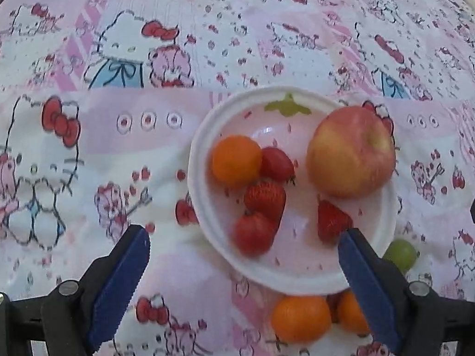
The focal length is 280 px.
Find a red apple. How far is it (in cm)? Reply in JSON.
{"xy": [351, 151], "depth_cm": 20.8}
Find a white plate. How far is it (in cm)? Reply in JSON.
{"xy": [213, 222], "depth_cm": 20.6}
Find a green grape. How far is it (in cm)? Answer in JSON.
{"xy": [400, 254], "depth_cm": 21.8}
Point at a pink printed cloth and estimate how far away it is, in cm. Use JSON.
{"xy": [148, 53], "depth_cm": 26.2}
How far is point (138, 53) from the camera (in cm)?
25.9
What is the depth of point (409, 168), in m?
0.29
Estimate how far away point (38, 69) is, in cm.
21.5
